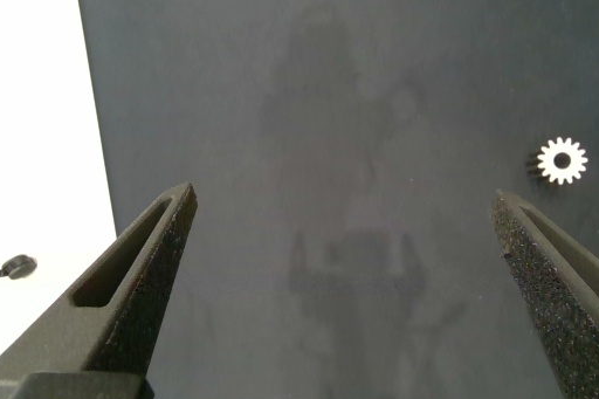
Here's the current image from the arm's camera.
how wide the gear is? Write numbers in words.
Four centimetres

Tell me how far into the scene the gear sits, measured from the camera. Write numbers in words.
Thirty-five centimetres

